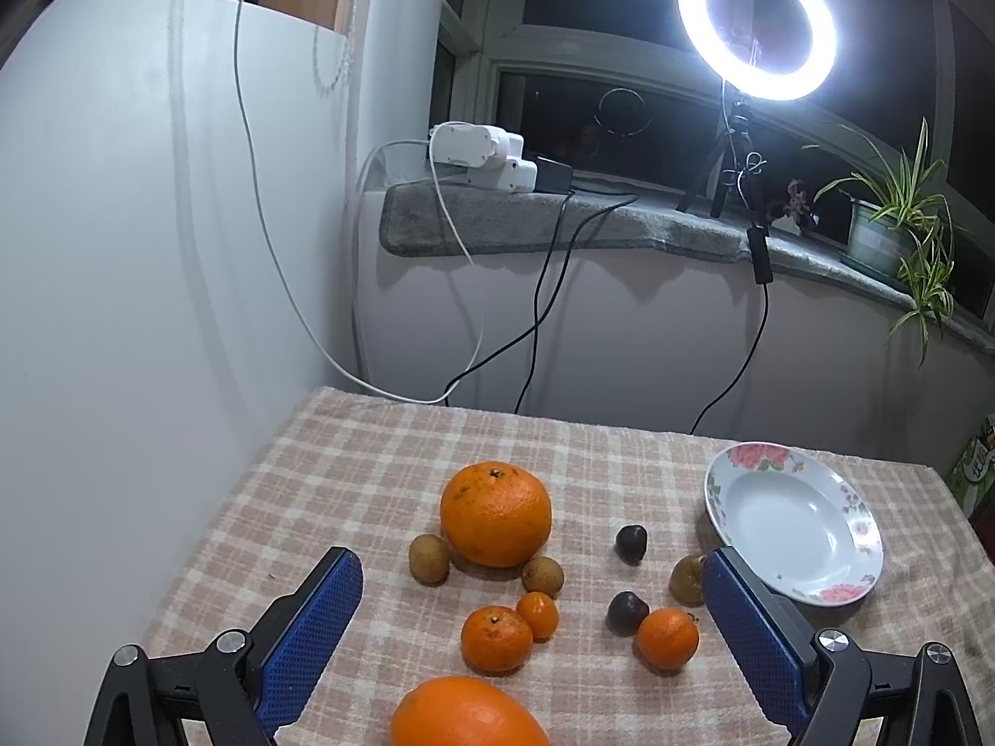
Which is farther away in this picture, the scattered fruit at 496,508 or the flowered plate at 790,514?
The flowered plate
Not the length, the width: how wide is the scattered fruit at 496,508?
6.9 cm
